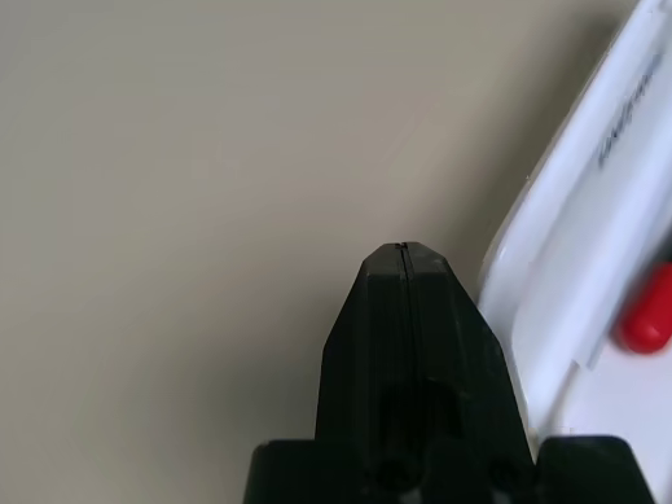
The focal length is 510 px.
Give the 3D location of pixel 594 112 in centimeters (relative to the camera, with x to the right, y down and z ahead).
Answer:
(7.0, -3.8, 13.4)

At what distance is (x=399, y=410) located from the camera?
0.253 ft

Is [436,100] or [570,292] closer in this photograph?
[570,292]

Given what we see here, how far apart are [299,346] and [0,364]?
0.10m

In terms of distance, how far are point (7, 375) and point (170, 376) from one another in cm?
5.6

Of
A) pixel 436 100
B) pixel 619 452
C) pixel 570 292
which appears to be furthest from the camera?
pixel 436 100

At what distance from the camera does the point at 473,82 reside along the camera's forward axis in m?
0.22

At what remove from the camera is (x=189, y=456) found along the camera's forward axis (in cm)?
16.8

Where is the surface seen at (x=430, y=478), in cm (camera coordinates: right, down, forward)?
(1.2, 2.8, 6.4)

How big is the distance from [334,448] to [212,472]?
0.377 ft

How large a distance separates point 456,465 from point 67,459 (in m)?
0.15

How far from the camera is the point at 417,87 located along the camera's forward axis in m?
0.22

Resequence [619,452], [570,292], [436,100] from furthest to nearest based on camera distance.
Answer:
[436,100] > [570,292] > [619,452]

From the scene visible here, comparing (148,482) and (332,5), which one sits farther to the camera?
(332,5)

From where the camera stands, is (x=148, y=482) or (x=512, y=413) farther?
(x=148, y=482)

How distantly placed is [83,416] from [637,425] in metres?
0.18

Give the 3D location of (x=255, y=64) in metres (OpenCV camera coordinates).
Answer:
(-0.036, -0.084, 0.229)

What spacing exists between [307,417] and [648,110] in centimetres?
15.8

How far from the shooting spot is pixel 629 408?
0.535 feet

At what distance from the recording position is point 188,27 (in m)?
0.24

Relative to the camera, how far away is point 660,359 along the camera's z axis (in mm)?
168

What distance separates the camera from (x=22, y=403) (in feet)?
0.58

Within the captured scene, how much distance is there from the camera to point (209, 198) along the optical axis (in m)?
0.20
